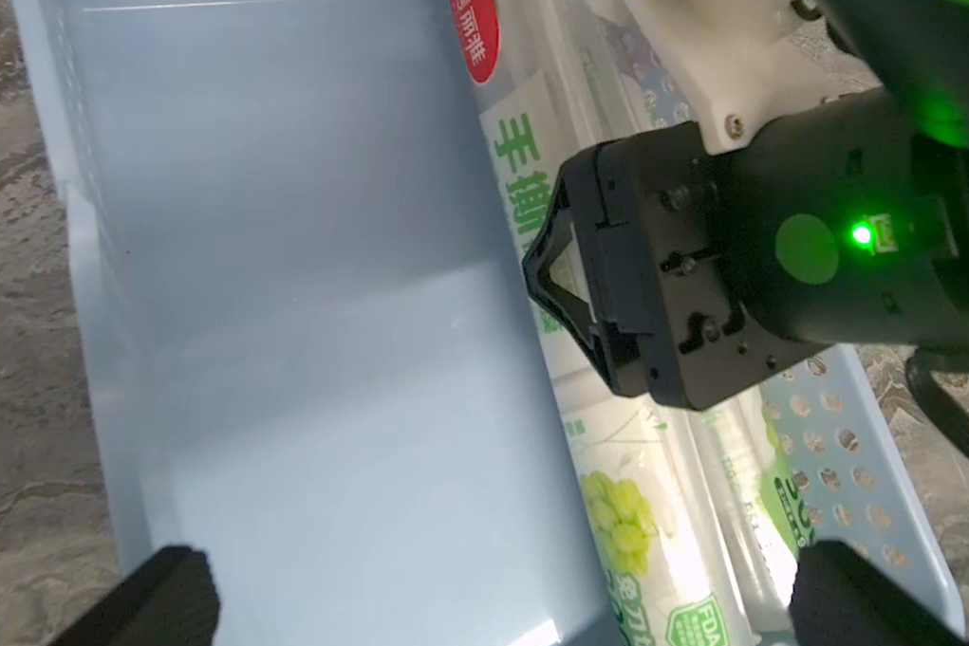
(1) Does a leftward nudge carry the green label located at column 693, row 627 away from the centre or toward the centre of the image?
Solution: Toward the centre.
(2) Say someone nudges the light blue basket located at column 326, row 414 straight toward the middle of the picture. Would it slide left or right?
Solution: Right.
